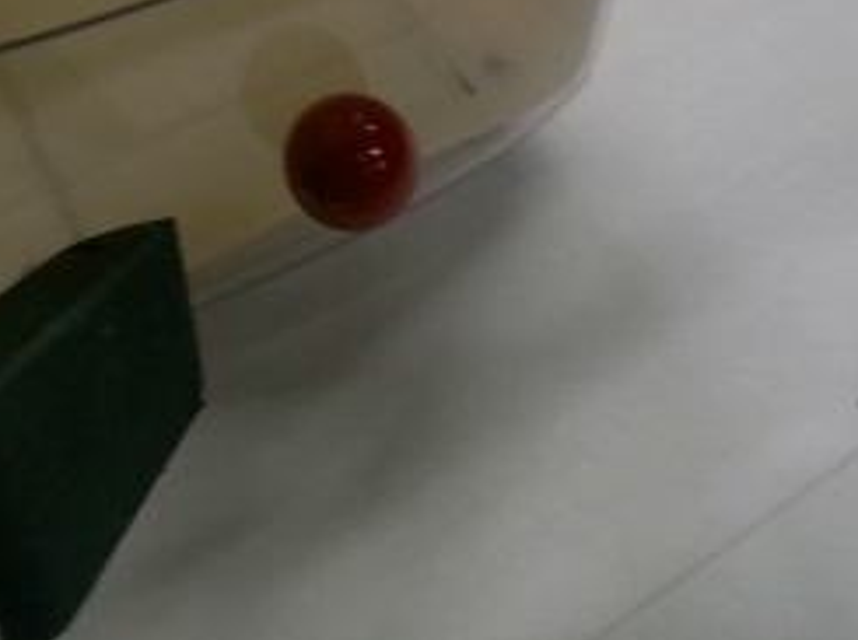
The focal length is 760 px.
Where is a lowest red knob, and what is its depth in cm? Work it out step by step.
Position in the image: (348, 162)
Edge pixels: (350, 92), (350, 232)
Size in pixels = 232 − 92 = 140 px
Actual size ≈ 1.7 cm
Depth = focal length × actual size / size in pixels = 760 × 1.7 / 140 = 9.2 cm
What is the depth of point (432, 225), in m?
0.159
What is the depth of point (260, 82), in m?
0.093
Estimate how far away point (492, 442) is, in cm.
14.1
